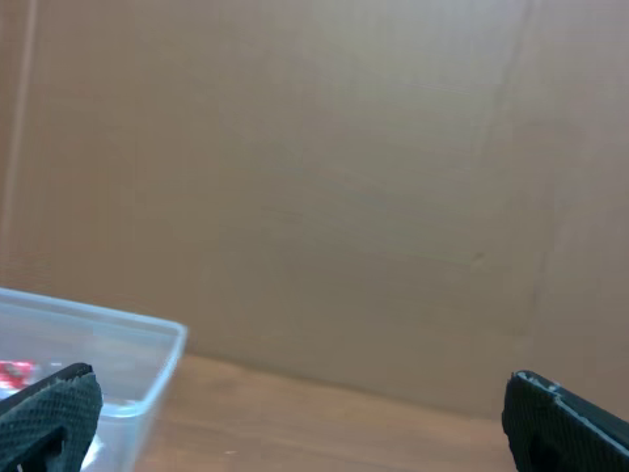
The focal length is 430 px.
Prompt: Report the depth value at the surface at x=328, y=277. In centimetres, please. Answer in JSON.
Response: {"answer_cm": 62.1}

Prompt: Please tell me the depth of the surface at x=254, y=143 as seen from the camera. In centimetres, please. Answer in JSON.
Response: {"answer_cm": 58.7}

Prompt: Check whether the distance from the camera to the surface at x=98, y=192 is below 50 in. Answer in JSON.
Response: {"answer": true}

